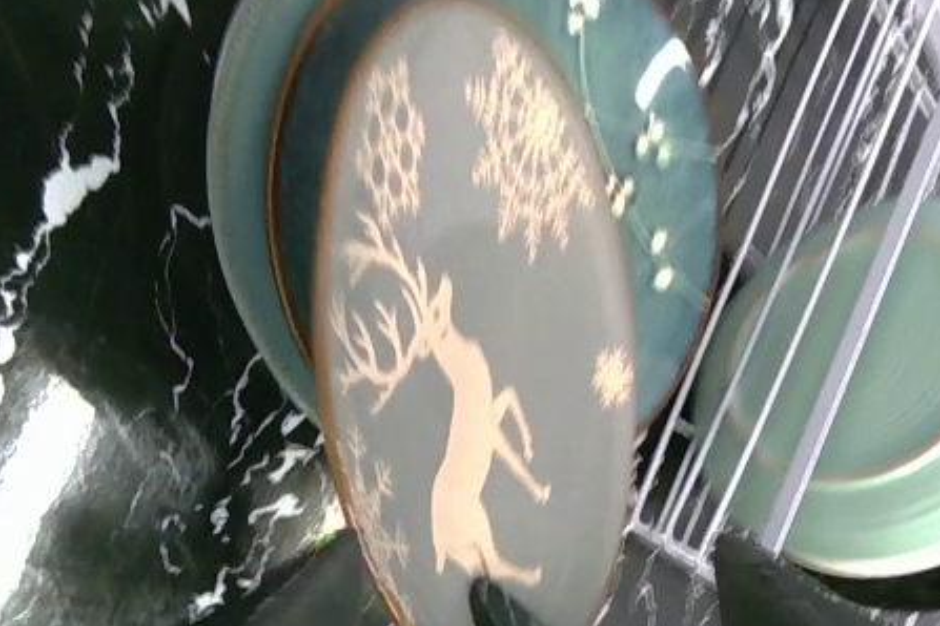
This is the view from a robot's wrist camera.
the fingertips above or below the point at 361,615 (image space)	above
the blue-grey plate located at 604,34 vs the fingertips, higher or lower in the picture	higher
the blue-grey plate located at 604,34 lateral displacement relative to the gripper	right 20 millimetres
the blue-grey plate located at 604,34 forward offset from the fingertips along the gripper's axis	249 millimetres
